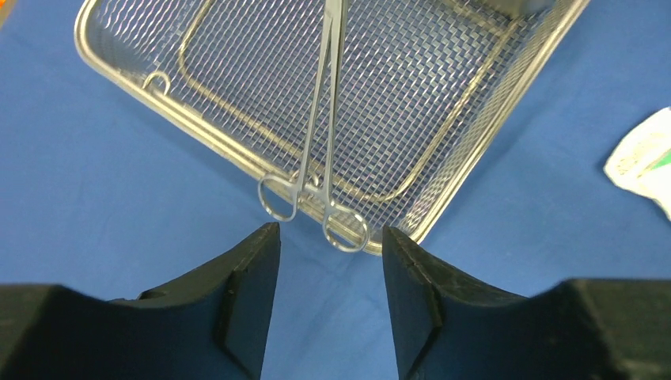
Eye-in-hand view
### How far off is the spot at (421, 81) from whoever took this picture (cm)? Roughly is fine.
approx. 25 cm

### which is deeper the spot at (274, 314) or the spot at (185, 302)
the spot at (274, 314)

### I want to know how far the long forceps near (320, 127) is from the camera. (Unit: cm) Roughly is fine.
approx. 26 cm

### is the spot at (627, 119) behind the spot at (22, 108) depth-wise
no

